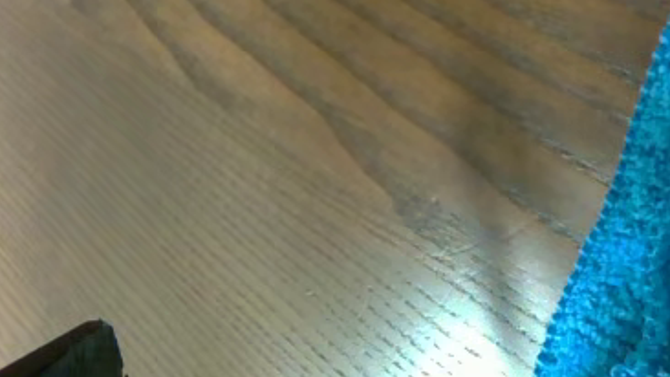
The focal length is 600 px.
The distance from the camera to point <273, 253> is 0.177 meters.
In this image, point <174, 231> is behind point <324, 323> by roughly 0.035 meters.
For point <218, 81> versus point <376, 4>, the deeper object is point <218, 81>.
From the lens, point <326, 313> is about 0.167 meters away.
Looking through the camera, point <443, 258> is about 0.144 meters away.
Straight-line distance, point <218, 81> to point <174, 231>: 0.052 meters.
